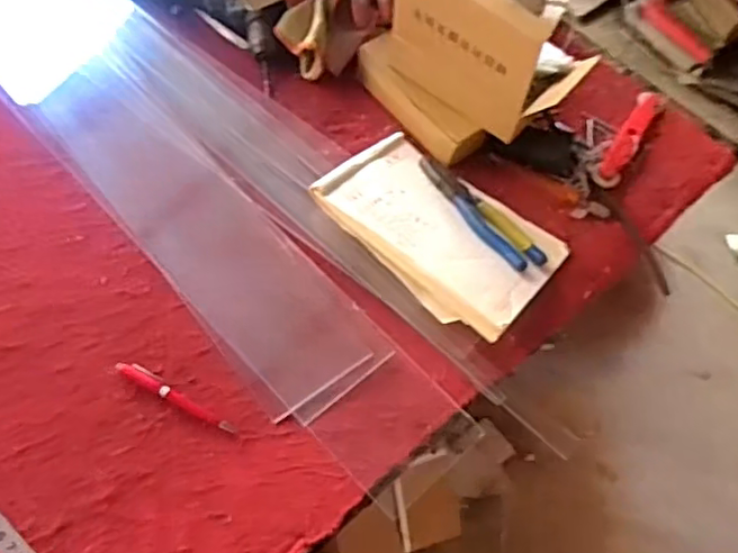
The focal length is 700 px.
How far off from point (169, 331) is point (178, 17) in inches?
17.99

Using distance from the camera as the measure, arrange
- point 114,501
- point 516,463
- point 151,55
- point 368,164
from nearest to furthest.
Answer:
point 114,501 → point 368,164 → point 151,55 → point 516,463

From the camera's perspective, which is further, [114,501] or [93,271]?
[93,271]

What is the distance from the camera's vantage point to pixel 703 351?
1876 mm

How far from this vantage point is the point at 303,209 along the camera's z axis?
2.635 ft

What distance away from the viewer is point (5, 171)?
80.2cm

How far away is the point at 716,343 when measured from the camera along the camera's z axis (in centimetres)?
191.0

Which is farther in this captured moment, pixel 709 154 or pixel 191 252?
pixel 709 154

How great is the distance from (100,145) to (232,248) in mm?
217

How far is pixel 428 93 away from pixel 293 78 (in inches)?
7.16

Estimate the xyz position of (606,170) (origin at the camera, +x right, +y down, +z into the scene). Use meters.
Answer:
(0.284, -0.123, 0.891)

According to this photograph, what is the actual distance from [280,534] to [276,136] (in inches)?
18.67

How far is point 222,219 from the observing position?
794 millimetres

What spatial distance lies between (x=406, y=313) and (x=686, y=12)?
1948 millimetres

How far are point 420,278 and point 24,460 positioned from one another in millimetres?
434

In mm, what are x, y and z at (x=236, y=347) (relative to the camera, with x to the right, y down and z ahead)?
(-140, 77, 721)

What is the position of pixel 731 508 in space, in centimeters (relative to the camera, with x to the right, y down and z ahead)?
(77.8, 50.8, 152.5)

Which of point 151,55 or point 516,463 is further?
point 516,463

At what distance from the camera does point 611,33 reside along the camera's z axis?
96.73 inches

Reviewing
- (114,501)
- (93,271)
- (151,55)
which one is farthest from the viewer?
(151,55)

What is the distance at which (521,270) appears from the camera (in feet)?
2.56

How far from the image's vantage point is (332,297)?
75.5cm

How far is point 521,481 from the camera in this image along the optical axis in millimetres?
1494
